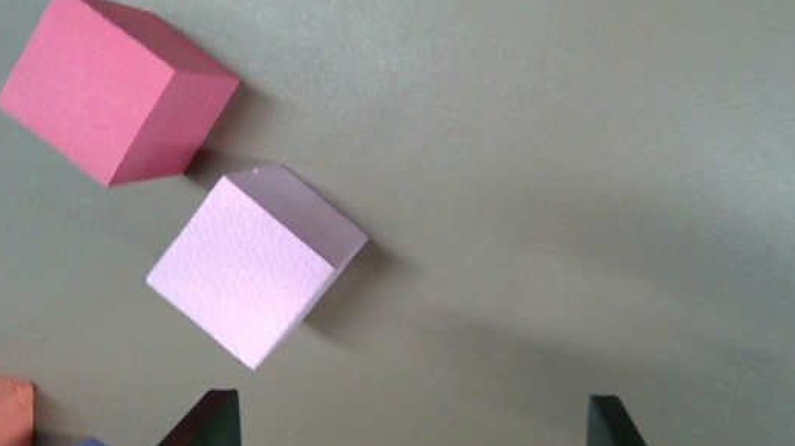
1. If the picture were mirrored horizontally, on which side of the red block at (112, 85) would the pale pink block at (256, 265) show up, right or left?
left
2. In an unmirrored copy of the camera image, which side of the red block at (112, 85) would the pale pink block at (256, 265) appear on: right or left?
right
